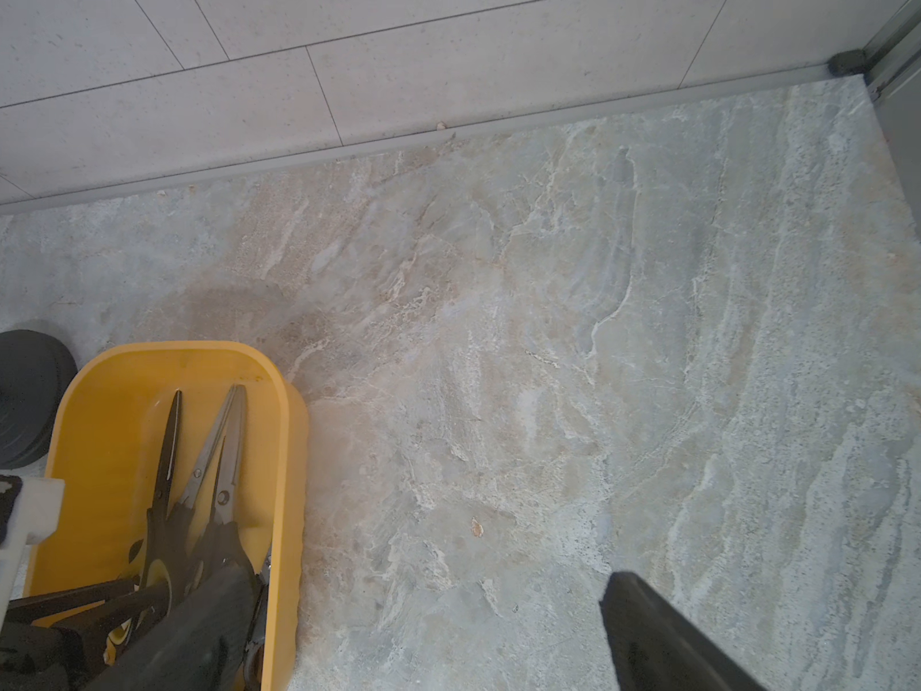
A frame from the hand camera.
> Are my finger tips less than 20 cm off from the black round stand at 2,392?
no
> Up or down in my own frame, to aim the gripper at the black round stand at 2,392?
down
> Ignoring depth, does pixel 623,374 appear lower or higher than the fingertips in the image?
higher
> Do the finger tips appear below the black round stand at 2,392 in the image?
yes
